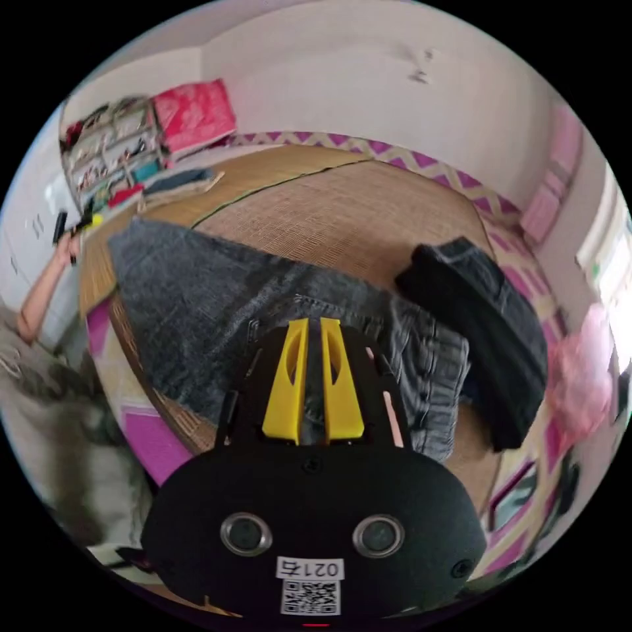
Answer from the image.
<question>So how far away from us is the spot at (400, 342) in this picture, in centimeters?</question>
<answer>Approx. 26.7 cm.</answer>
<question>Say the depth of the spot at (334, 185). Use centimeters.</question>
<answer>Approx. 70.3 cm.</answer>
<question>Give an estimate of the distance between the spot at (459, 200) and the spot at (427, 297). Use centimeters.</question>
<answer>Approx. 125.0 cm.</answer>
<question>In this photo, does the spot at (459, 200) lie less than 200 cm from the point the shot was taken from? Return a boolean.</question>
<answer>True</answer>
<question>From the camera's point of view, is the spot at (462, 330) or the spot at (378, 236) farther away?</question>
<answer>The spot at (378, 236).</answer>
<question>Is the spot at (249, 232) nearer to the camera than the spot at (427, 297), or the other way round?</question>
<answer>The spot at (427, 297).</answer>
